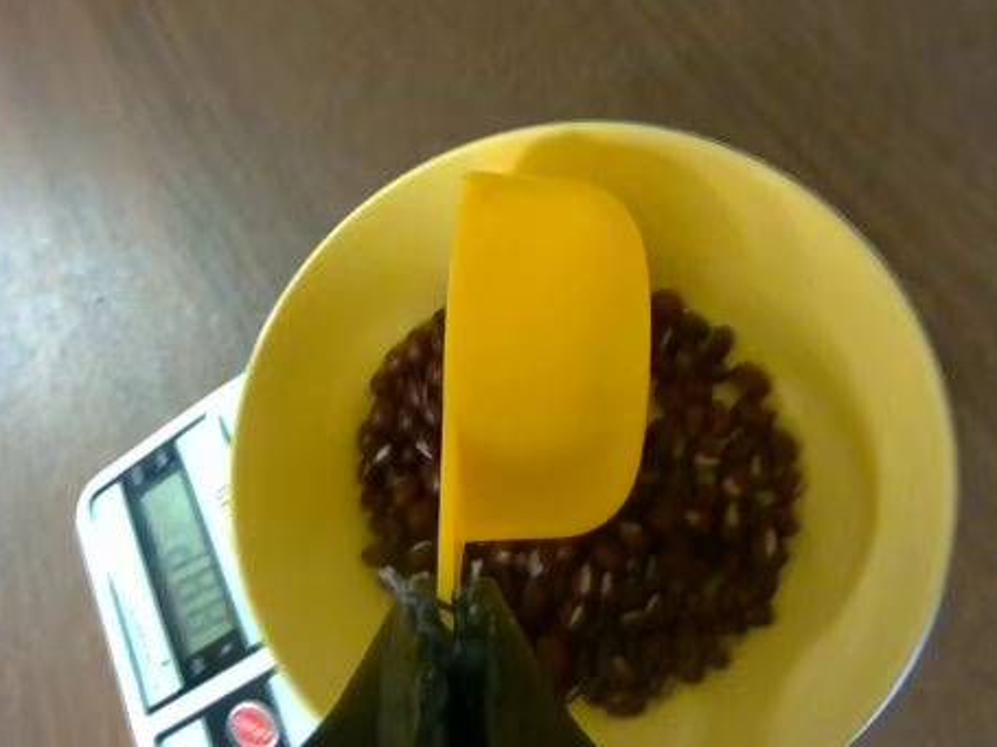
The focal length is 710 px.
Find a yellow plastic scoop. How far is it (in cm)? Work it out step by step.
Location: (546, 279)
Edges: (540, 538), (553, 177)
Size in the image = √((553 - 540)² + (538 - 177)²) = 361 px
True size ≈ 5.9 cm
Distance = focal length × true size / size in the image = 710 × 5.9 / 361 = 11.6 cm
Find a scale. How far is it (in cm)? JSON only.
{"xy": [207, 693], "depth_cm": 19.0}
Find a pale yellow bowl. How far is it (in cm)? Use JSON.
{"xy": [770, 266], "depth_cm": 13.1}
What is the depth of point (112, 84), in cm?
29.5
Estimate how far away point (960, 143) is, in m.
0.198
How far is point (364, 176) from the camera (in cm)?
24.8
